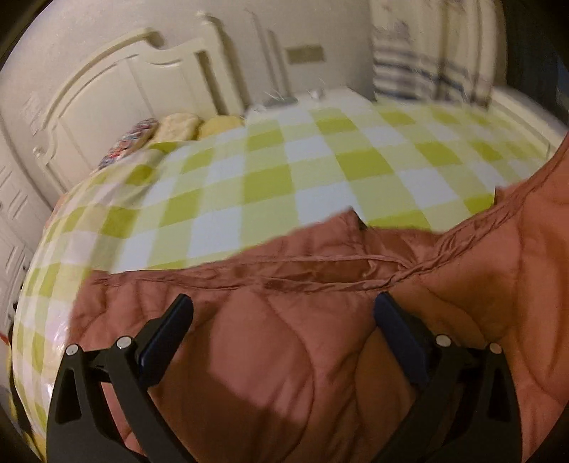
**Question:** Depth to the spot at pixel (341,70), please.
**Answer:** The spot at pixel (341,70) sits about 82.3 centimeters away.

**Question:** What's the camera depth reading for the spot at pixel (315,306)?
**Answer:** Maybe 10.6 centimeters.

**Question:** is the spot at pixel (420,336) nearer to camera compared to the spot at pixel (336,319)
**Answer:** yep

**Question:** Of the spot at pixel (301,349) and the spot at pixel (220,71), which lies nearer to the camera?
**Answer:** Should be the spot at pixel (301,349).

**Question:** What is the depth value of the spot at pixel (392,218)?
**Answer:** 17.6 centimeters from the camera.

